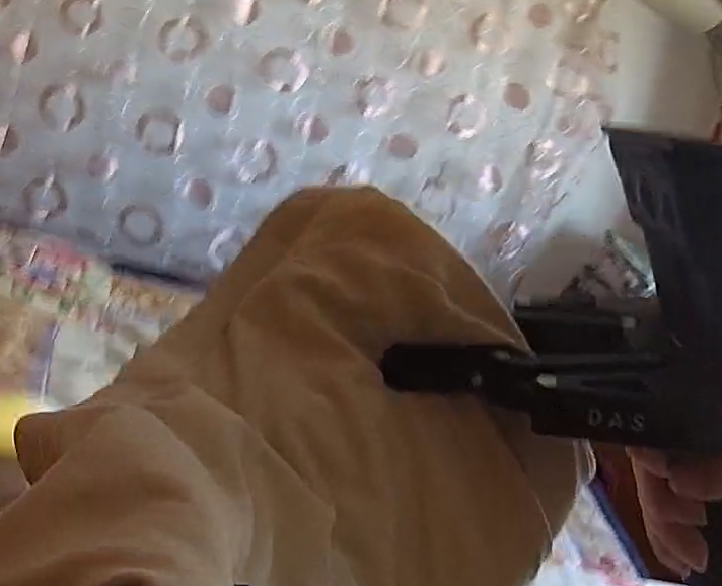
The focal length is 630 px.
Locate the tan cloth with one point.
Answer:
(289,461)

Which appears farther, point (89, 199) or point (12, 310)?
point (89, 199)

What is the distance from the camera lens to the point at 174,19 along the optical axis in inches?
67.51

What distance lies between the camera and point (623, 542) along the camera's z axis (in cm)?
111.5

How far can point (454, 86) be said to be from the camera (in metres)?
1.971

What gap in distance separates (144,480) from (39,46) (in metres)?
1.940

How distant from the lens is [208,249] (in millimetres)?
1966

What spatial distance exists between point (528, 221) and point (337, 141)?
715mm

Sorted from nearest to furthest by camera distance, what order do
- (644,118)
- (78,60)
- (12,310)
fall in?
(12,310), (78,60), (644,118)

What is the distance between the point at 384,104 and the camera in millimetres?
1952

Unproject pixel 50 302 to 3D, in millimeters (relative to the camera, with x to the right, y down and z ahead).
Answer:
(-532, 1, 996)

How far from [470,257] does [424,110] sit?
522 millimetres

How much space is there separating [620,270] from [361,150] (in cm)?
97.0

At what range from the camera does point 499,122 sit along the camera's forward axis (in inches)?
80.14

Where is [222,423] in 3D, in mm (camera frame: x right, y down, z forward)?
(-32, 30, 142)

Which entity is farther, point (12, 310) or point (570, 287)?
point (570, 287)

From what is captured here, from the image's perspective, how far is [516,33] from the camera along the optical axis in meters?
1.953

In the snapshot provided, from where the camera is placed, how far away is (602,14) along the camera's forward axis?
1988 mm
